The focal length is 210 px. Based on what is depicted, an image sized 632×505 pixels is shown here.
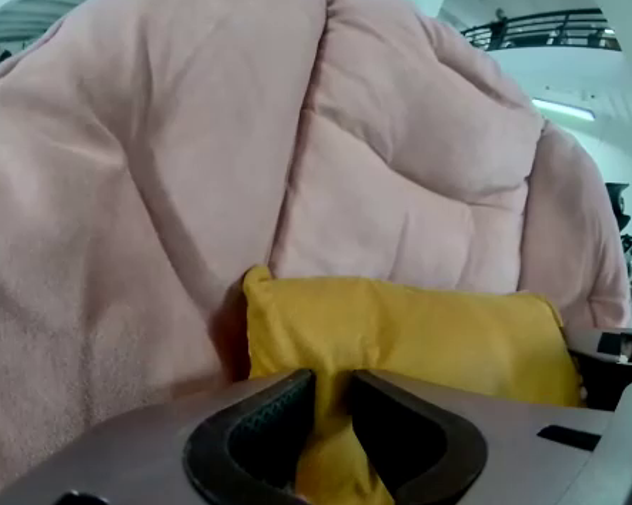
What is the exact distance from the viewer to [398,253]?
0.676ft

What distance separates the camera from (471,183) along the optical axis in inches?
8.58

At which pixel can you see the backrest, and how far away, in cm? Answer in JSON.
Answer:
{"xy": [408, 144], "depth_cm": 19.5}

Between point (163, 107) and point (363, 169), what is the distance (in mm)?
162

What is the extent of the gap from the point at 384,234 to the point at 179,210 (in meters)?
0.17

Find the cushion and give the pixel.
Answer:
[408,330]

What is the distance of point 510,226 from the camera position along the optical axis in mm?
232

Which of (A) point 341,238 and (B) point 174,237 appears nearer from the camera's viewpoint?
(B) point 174,237

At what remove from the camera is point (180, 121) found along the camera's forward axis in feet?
0.28

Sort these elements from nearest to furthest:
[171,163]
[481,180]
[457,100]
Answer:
1. [171,163]
2. [457,100]
3. [481,180]

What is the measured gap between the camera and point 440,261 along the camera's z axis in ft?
0.73

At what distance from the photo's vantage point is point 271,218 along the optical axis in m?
0.15

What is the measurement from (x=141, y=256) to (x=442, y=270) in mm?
262

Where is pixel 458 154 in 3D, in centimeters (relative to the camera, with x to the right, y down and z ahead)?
(15.4, -11.0, 20.0)

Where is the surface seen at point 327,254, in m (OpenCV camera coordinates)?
(0.010, 0.002, 0.180)

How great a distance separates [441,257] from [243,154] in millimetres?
220

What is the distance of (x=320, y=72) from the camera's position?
0.17 meters

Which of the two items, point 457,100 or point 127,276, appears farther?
point 457,100

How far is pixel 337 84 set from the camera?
169 millimetres
